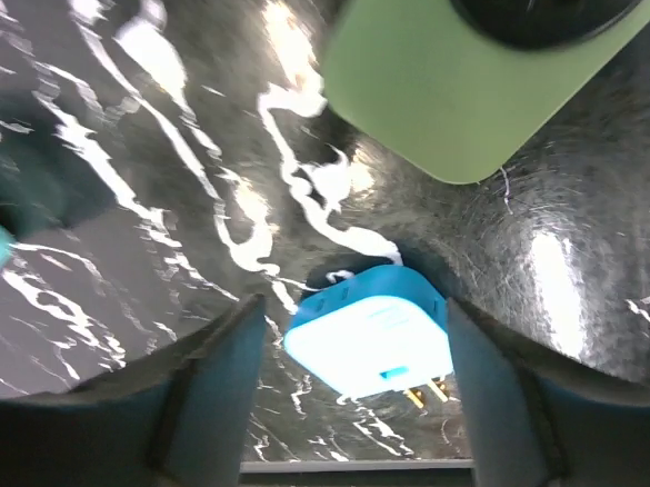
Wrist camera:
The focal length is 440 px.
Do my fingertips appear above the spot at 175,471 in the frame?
yes
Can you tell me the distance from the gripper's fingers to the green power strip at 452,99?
8.1 centimetres
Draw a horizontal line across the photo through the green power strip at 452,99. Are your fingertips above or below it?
below
